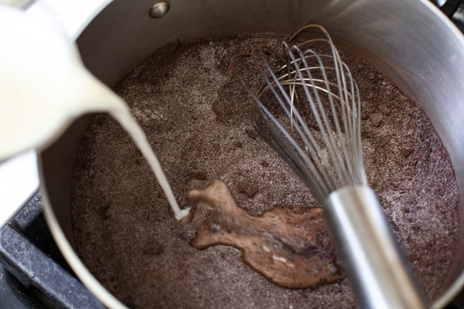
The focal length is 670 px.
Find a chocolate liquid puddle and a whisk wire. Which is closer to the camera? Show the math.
Chocolate liquid puddle: at (270, 239), depth ≈ 37.5 cm
Whisk wire: at (328, 115), depth ≈ 41.7 cm
Depths: 37.5 < 41.7
Answer: chocolate liquid puddle
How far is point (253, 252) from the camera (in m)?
0.370
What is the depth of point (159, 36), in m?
0.425
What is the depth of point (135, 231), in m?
0.375
